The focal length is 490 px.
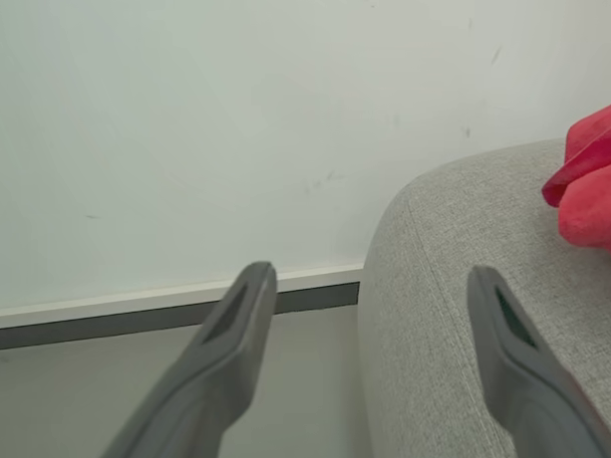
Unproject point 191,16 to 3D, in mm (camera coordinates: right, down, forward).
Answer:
(-115, -217, 527)

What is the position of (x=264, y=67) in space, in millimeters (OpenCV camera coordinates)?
(-44, -177, 553)

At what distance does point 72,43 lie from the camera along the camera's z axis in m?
0.540

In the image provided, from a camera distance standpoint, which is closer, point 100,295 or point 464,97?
point 464,97

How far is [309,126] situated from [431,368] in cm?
40.9

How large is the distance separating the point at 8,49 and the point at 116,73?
0.104 metres

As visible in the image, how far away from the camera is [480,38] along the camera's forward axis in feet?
1.753

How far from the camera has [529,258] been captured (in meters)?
0.235

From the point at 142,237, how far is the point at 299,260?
0.668ft

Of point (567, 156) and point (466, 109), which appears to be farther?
point (466, 109)

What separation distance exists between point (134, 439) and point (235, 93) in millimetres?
533

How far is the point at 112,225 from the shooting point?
2.145ft

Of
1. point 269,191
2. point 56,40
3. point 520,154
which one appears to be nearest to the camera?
point 520,154

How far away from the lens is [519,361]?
0.077 meters

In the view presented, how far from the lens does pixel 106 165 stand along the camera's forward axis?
611 millimetres

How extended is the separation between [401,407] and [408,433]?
16 millimetres

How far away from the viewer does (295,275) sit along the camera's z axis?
697 millimetres

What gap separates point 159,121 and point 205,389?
54.6 centimetres

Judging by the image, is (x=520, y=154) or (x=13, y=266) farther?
(x=13, y=266)

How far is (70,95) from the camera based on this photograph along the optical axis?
1.865 feet

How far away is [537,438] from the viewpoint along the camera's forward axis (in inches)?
2.70

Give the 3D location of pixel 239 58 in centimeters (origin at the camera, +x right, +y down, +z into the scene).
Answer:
(-7.0, -18.4, 54.9)

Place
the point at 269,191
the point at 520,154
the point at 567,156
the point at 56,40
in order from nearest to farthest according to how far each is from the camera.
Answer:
1. the point at 567,156
2. the point at 520,154
3. the point at 56,40
4. the point at 269,191
